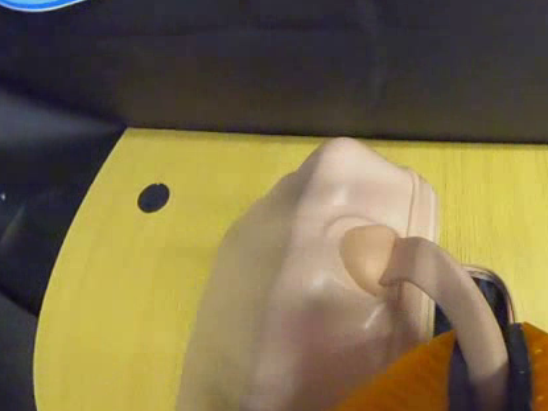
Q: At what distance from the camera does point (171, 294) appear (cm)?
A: 47.1 cm.
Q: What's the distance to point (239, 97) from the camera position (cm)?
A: About 49.9 cm.
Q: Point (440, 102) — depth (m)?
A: Roughly 0.417 m from the viewpoint.
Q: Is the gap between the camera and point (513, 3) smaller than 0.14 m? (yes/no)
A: No
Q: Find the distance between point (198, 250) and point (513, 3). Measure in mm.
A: Somewhere around 429 mm.
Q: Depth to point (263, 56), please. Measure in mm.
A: I'd say 429 mm.
